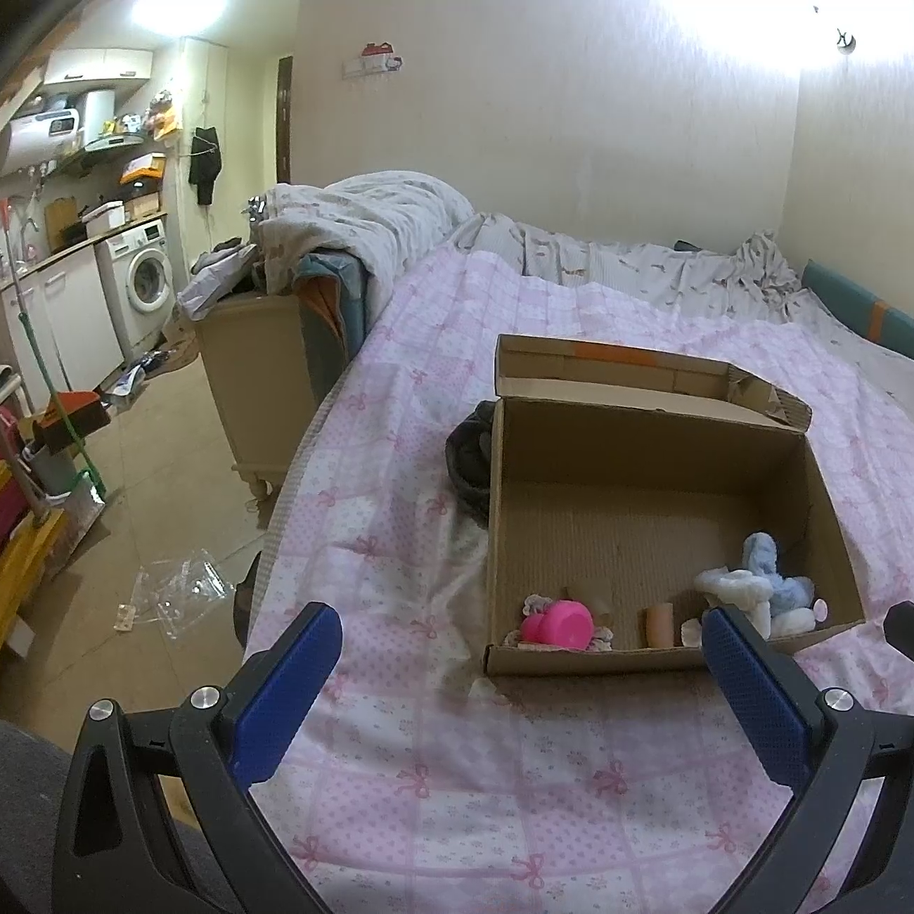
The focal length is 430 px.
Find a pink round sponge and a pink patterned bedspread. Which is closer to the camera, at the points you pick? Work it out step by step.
Pink round sponge: pixel (567, 623), depth ≈ 28.1 cm
Pink patterned bedspread: pixel (427, 788), depth ≈ 21.4 cm
Depths: 21.4 < 28.1
Closer: pink patterned bedspread
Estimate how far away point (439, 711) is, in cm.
25.4
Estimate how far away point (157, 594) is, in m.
0.770
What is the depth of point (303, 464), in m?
0.438
